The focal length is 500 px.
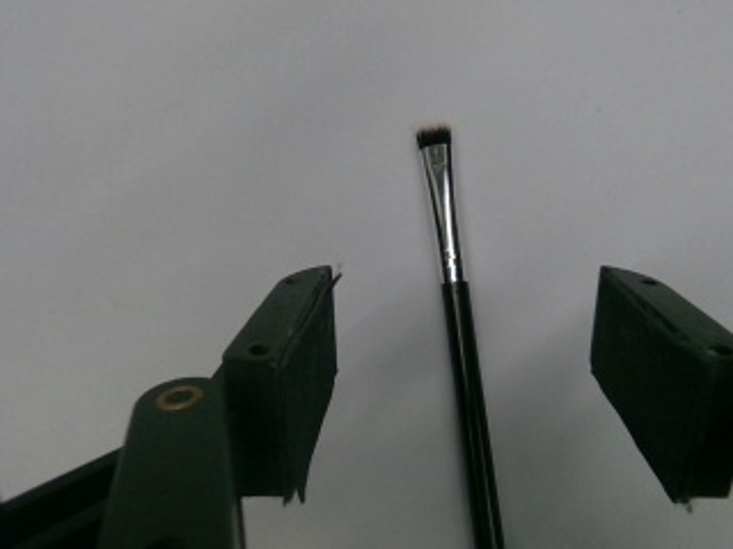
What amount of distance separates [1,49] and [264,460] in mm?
178

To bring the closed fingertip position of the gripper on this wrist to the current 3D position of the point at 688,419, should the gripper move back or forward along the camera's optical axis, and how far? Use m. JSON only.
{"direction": "back", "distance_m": 0.044}

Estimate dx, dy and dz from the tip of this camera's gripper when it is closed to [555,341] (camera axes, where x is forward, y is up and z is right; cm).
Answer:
(1.9, -1.1, 3.1)

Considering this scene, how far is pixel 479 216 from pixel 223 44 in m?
0.098

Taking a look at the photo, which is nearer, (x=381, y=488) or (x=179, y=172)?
(x=381, y=488)

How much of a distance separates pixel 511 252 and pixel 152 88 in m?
0.123

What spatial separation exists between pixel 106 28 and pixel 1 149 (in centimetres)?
5.1

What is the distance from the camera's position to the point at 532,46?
14.5cm

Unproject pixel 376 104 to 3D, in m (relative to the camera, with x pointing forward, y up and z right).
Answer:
(0.150, 0.052, 0.004)

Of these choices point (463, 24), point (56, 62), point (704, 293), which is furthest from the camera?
point (56, 62)

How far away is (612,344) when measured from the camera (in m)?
0.089

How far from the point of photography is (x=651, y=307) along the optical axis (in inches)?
3.05

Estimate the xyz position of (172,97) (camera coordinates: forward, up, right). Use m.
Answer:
(0.162, 0.056, -0.060)

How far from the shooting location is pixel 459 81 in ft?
0.483

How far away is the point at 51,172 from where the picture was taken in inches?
6.44

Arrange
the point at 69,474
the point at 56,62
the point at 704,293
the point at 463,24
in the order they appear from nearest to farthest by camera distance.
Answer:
the point at 69,474 < the point at 704,293 < the point at 463,24 < the point at 56,62

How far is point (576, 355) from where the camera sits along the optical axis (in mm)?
129

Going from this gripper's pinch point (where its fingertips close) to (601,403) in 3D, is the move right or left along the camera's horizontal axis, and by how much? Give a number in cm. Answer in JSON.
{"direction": "right", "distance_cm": 4.2}

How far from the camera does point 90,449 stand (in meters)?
0.146

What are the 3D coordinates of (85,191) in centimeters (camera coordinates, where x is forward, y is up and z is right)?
(16.1, 2.6, -8.6)

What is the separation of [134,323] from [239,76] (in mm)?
82

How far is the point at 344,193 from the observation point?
0.483ft

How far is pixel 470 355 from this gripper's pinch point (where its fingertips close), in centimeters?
2.6

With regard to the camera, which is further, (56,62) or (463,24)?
(56,62)

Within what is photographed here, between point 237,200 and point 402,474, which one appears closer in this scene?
point 402,474

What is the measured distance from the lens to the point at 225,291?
0.148 meters

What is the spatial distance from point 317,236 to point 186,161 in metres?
0.048
